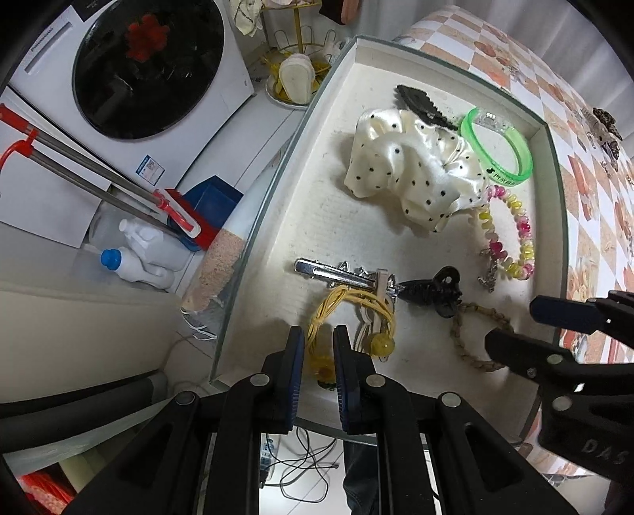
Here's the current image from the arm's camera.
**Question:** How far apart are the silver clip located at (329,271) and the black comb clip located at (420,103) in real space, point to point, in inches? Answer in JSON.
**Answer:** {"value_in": 6.0}

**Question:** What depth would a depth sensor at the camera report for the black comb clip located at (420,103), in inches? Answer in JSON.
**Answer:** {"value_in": 5.8}

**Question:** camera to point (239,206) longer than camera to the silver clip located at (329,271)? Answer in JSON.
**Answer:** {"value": true}

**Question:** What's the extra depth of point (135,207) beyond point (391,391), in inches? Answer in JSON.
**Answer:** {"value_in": 16.0}

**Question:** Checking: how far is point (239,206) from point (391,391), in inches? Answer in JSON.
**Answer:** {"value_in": 6.2}

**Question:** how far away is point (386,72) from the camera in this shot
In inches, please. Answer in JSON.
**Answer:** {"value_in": 6.8}

